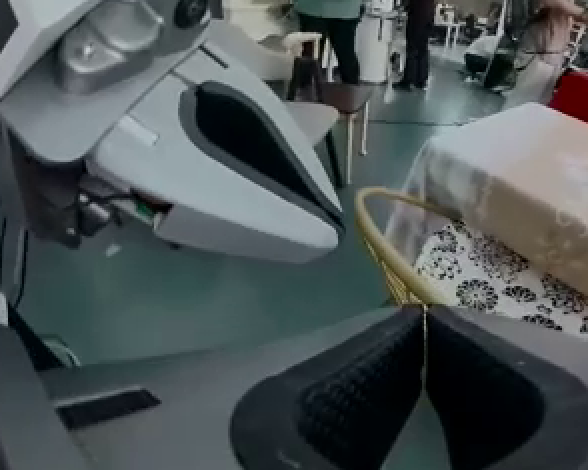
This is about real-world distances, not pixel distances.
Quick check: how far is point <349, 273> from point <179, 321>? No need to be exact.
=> approx. 0.6 m
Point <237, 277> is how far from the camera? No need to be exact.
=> approx. 1.2 m
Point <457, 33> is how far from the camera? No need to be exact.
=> approx. 3.6 m
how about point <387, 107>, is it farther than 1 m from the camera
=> yes
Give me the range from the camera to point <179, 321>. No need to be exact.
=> approx. 1.0 m
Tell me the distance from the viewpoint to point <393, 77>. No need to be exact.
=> approx. 2.8 m
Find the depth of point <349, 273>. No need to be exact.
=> approx. 1.2 m
